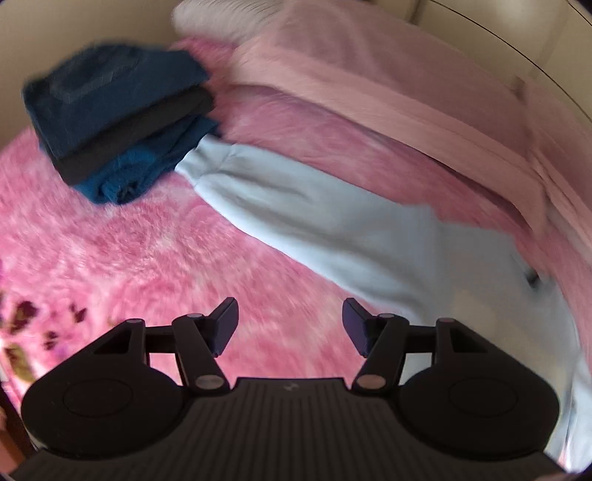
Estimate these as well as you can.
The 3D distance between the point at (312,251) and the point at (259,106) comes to 337 mm.
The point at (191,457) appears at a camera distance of 37 mm.
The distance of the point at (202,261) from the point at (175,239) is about 49 mm.
